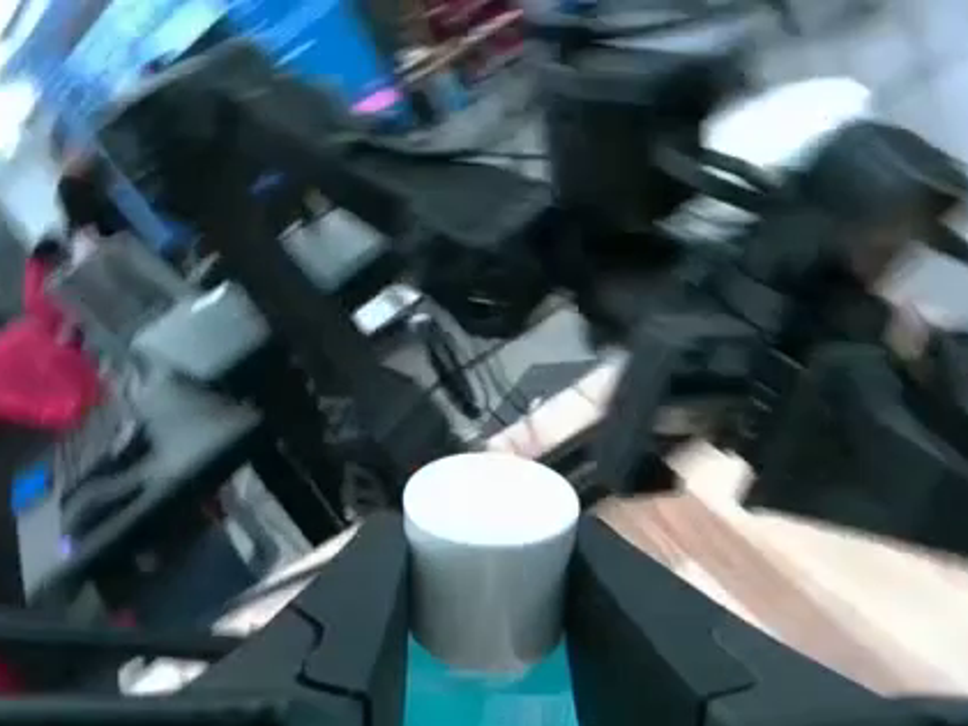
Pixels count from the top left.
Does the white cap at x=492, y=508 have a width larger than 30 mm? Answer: no
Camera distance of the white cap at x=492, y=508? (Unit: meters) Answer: 0.093 m, roughly.
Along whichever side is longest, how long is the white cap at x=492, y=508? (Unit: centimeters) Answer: 2.9 cm.
